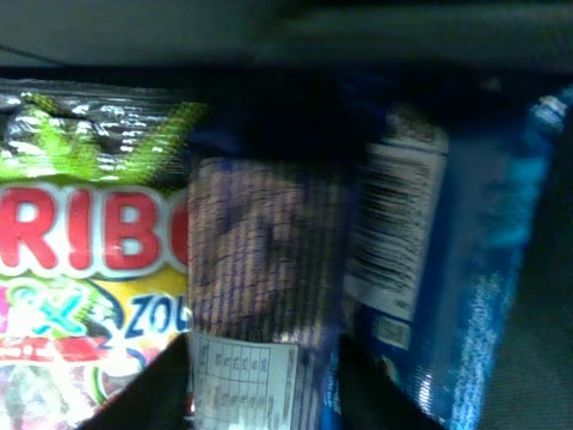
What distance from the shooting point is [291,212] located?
7.2 centimetres

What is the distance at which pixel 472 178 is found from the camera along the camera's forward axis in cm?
7.4

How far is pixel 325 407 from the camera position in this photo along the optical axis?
0.277ft

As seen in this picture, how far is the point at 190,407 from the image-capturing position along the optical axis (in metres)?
0.082

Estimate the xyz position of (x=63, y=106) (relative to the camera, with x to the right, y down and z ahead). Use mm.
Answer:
(-53, -25, 88)

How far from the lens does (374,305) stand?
0.085 metres

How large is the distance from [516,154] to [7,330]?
0.405 ft

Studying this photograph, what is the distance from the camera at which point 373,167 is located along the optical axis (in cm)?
8.0

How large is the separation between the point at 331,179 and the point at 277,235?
0.014 m

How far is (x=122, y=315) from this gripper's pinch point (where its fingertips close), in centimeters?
3.6

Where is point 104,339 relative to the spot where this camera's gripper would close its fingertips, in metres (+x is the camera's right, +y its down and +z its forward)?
(-0.041, -0.001, 0.004)

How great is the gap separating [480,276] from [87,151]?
9.1 centimetres

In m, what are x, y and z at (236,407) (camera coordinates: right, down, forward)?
(-0.010, 0.037, 0.074)

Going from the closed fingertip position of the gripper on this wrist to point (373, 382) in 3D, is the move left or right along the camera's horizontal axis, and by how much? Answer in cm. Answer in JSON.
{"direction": "right", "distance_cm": 2.2}

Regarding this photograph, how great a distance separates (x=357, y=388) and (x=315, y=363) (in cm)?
1.1

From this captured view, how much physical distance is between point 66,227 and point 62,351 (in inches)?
1.40

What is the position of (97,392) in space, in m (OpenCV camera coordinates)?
(-0.052, 0.049, 0.103)

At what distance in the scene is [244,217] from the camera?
0.072m

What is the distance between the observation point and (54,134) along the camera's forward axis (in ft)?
0.287

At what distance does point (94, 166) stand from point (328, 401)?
7.7cm

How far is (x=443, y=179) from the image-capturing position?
0.075 meters
